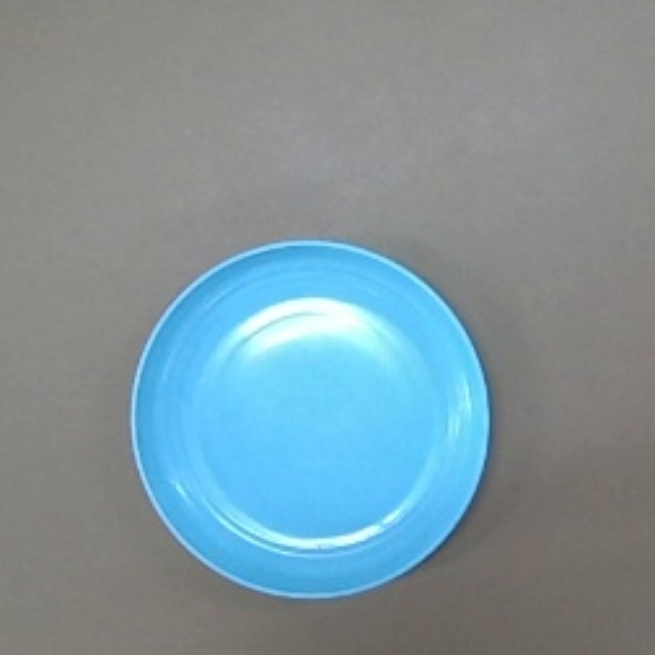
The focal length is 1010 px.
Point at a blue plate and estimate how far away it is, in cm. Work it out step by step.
Location: (309, 418)
Edge pixels: (133, 419), (488, 419)
Span in pixels = 488 - 133 = 355 px
True span ≈ 19.7 cm
Distance = focal length * true span / span in pixels = 1010 * 19.7 / 355 = 56.0 cm
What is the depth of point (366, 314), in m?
0.565
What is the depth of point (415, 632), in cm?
57.8
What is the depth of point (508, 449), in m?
0.571
